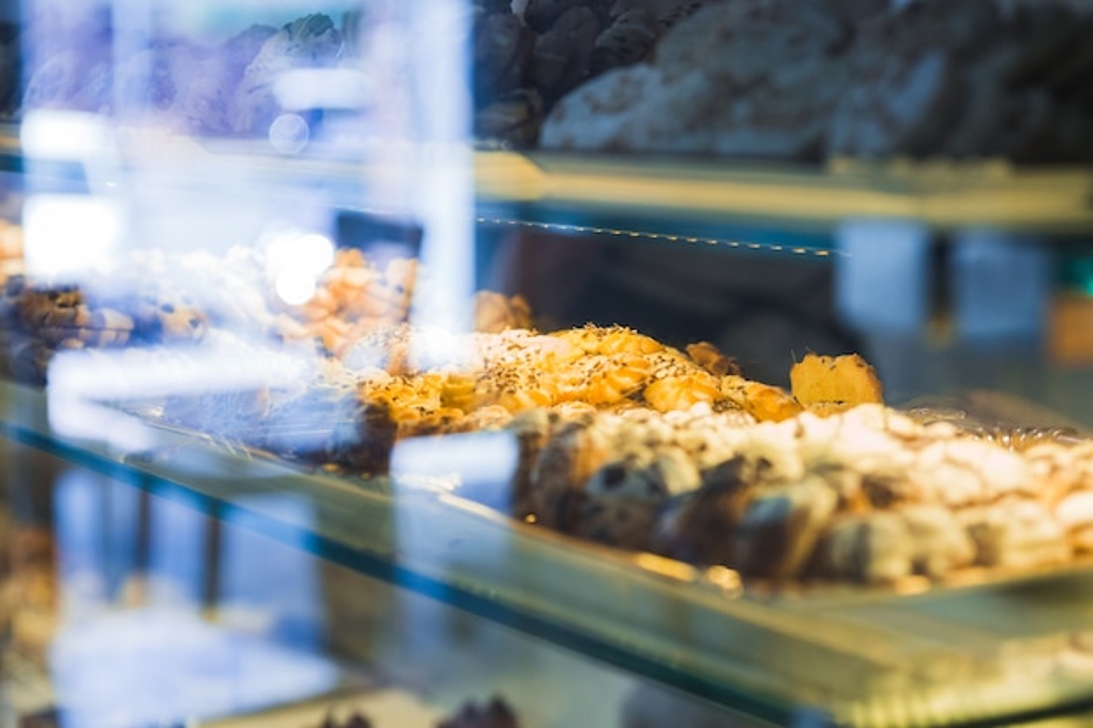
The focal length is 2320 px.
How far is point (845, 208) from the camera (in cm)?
104.3
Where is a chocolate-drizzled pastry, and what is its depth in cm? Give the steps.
Position in the image: (632, 496)
Opposite edges: (578, 535), (688, 458)
Span in the image = √((688 - 578)² + (535 - 458)²) = 134 px
Actual span ≈ 7.0 cm
Distance from the camera = focal length × actual span / span in the image = 2320 × 7.0 / 134 = 121.2 cm
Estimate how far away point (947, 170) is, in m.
1.012
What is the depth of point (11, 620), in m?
1.802
